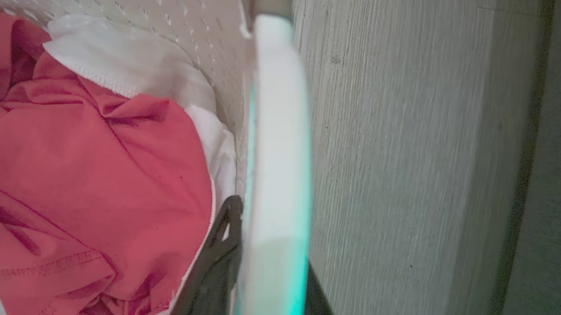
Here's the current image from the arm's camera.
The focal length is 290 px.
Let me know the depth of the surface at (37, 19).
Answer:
15.5 centimetres
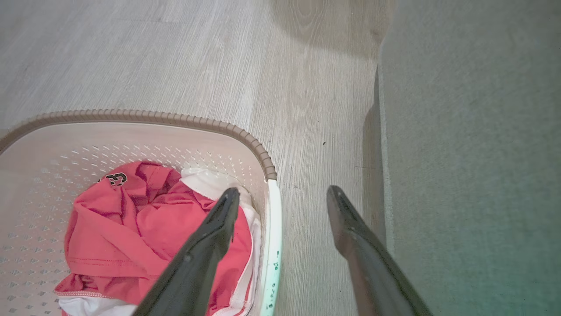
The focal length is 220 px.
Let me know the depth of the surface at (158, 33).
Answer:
48.4 centimetres
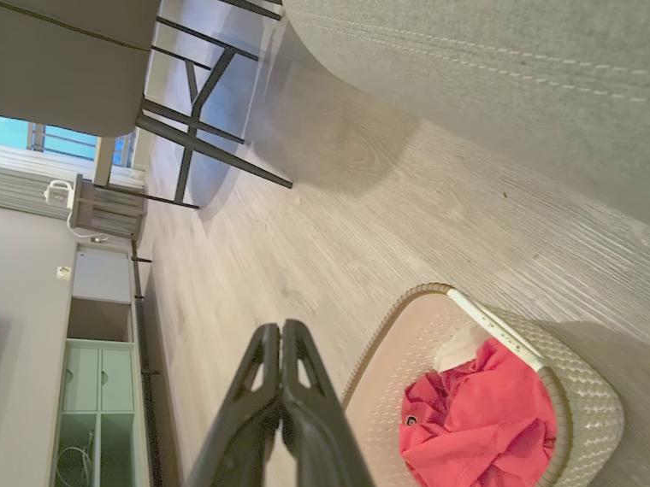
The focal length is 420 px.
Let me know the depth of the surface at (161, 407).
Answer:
195.2 centimetres
